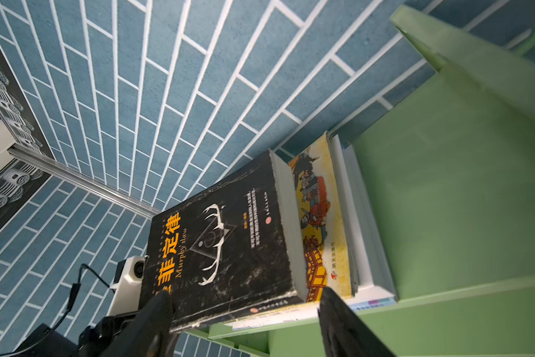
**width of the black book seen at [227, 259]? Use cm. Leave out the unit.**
14.1

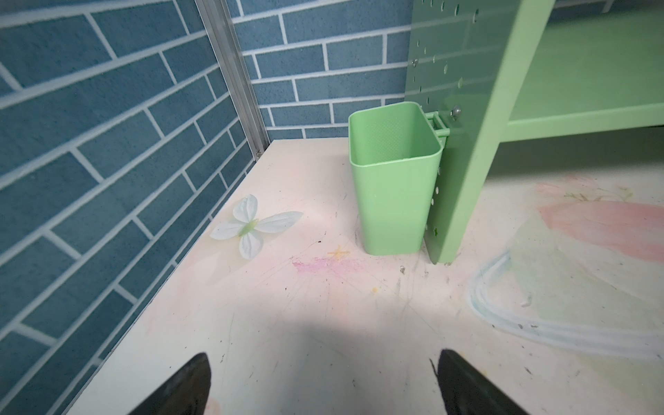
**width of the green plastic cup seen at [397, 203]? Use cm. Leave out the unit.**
5.7

